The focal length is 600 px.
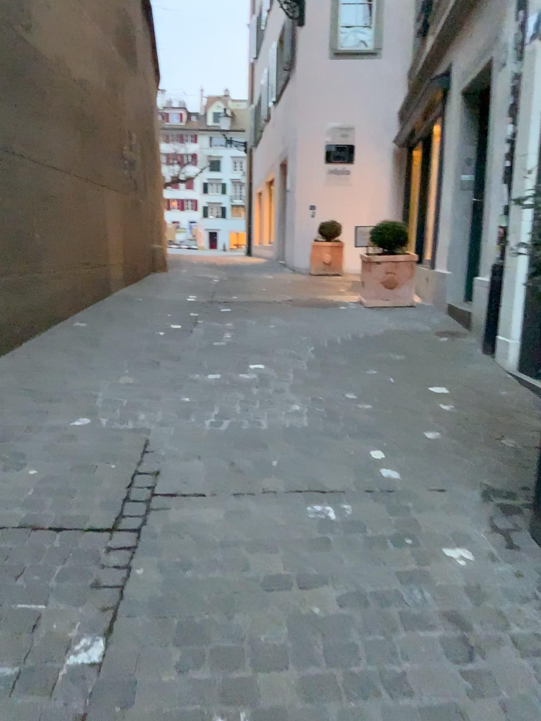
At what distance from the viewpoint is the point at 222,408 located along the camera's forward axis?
11.2 ft

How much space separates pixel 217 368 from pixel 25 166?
7.27ft

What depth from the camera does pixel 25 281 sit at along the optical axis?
4.59 meters

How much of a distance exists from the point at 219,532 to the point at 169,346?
276 centimetres

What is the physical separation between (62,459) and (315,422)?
4.25 ft

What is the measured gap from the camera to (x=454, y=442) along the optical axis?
299cm

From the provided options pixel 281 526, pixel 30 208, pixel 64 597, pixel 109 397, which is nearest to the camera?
pixel 64 597

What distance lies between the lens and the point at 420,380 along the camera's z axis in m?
3.97

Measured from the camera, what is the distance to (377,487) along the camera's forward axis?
252cm

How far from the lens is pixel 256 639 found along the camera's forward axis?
1674 mm

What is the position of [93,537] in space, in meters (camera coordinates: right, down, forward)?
(-0.63, 0.66, 2.13)

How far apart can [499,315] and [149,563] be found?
317 centimetres

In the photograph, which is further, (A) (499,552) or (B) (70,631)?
(A) (499,552)

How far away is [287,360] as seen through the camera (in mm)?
4402

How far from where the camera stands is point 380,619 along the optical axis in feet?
5.69

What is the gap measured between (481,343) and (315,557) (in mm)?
2913

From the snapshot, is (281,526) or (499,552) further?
(281,526)

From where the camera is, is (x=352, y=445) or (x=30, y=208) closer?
(x=352, y=445)

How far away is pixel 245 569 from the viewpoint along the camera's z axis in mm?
1974

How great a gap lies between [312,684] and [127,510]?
1070 millimetres

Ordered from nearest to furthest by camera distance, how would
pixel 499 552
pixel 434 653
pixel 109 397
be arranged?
1. pixel 434 653
2. pixel 499 552
3. pixel 109 397

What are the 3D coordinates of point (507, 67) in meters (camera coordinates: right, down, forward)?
(1.58, -1.89, 3.98)

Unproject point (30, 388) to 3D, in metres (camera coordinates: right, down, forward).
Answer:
(-1.44, 0.22, 3.63)
